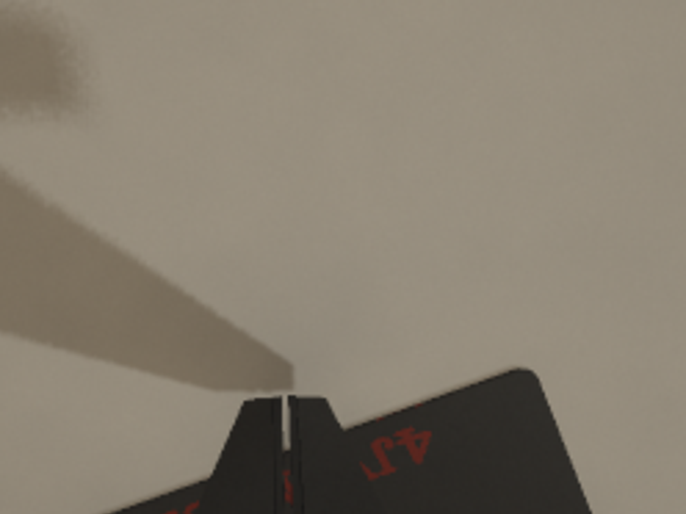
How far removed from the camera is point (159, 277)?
113 millimetres

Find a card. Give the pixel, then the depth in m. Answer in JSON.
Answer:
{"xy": [449, 501], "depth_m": 0.138}

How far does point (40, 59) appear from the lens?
9.5 cm

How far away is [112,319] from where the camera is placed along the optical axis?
11.6cm

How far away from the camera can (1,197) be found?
10.4cm
